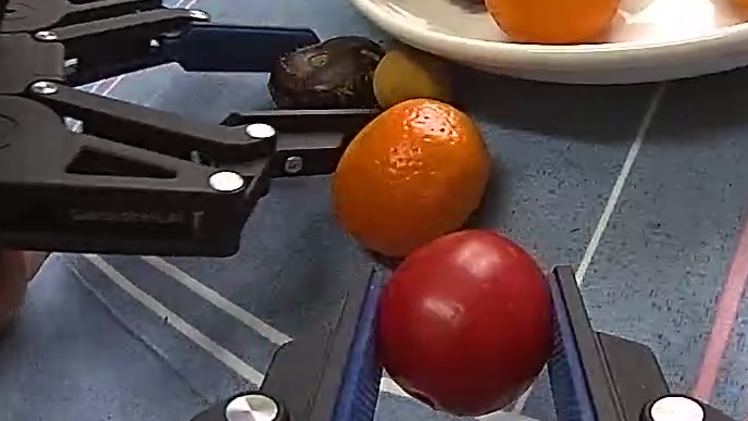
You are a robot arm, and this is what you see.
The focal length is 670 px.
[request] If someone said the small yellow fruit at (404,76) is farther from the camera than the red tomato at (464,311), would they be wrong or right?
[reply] Right.
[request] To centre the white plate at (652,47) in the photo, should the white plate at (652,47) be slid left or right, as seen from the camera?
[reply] Left.
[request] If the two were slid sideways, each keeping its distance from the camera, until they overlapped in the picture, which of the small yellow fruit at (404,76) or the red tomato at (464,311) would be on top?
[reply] The red tomato.
